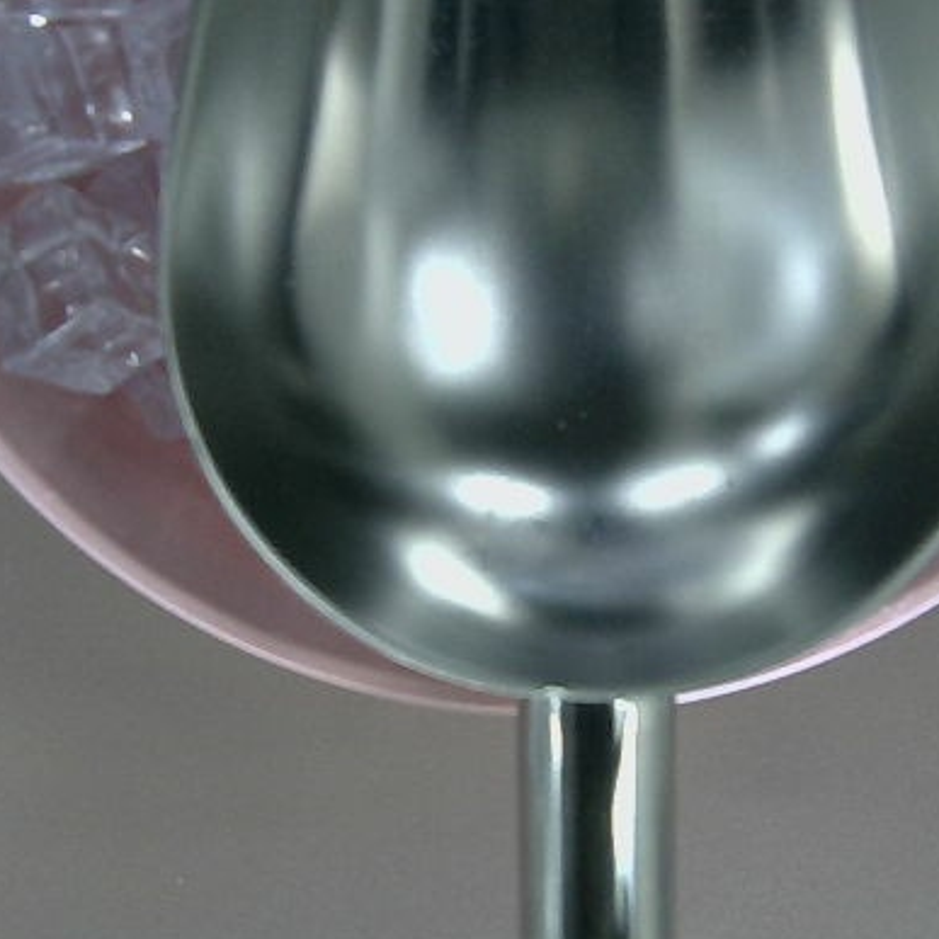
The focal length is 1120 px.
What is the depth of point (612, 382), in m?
0.118
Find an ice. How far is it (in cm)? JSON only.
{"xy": [88, 321], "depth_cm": 17.2}
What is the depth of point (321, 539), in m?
0.124
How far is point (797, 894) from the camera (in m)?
0.251
